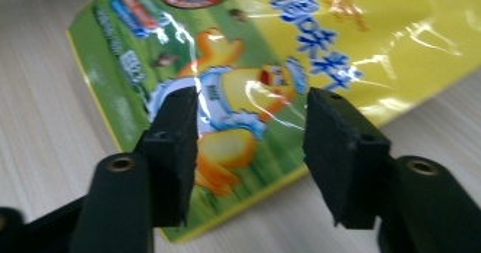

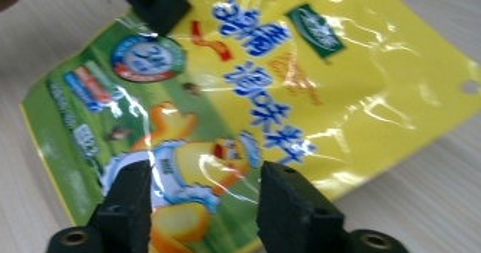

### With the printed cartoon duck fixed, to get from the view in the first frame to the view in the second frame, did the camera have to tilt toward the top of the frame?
Yes.

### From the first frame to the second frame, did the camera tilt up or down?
Up.

